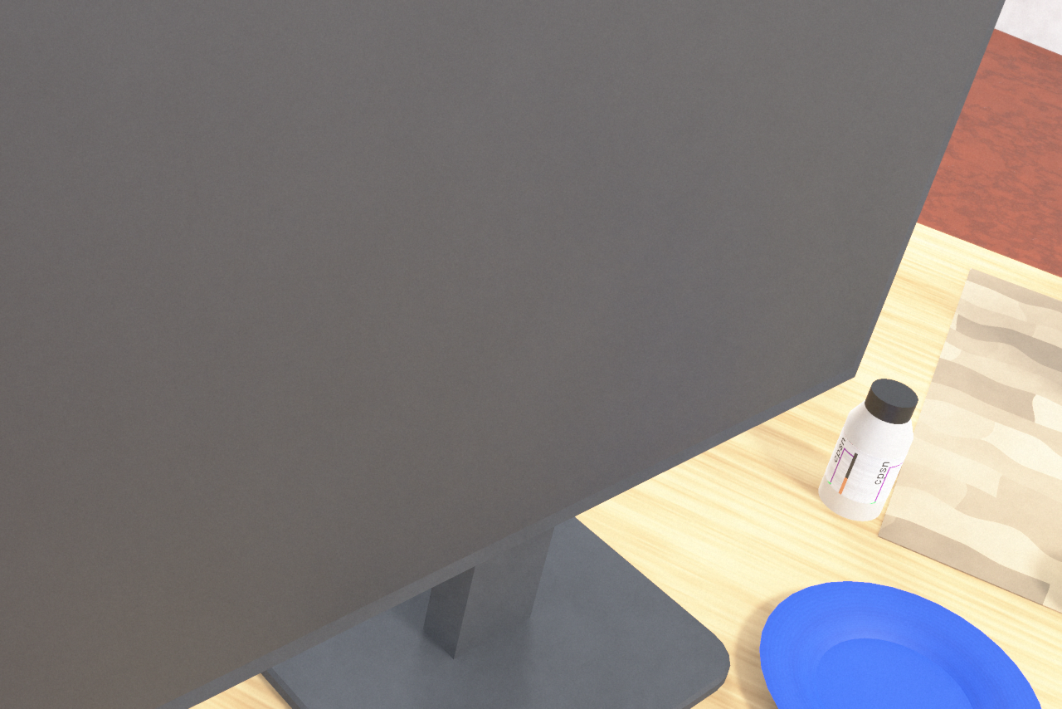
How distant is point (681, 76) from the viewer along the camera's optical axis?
55.3 cm

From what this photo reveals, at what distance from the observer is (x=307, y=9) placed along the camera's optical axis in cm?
40.3

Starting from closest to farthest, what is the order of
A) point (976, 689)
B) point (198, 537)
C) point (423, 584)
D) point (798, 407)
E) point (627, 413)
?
point (198, 537), point (423, 584), point (627, 413), point (976, 689), point (798, 407)

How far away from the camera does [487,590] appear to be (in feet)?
2.272

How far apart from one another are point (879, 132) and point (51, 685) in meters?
0.468

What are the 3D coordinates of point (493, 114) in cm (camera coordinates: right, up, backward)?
(-1.3, 8.5, -48.5)

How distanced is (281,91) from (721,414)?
0.397 meters

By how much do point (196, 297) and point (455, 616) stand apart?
1.015 ft

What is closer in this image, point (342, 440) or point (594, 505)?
point (342, 440)

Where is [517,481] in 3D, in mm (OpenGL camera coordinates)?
(-6, -59, -635)

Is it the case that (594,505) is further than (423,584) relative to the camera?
Yes

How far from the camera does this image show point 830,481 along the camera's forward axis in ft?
2.903

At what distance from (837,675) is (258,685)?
0.315m

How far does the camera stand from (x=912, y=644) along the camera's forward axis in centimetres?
79.1

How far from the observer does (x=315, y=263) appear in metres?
0.463

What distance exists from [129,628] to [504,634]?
27.0 centimetres

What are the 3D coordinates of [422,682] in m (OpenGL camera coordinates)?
(-0.054, -0.165, -0.690)

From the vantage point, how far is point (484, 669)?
705 mm

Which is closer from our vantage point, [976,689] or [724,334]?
[724,334]

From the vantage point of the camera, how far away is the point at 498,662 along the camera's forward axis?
0.711 meters

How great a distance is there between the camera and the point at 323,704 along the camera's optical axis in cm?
66.7

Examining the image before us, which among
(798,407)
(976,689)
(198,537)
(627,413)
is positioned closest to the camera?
(198,537)

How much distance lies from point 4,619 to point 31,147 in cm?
17.1
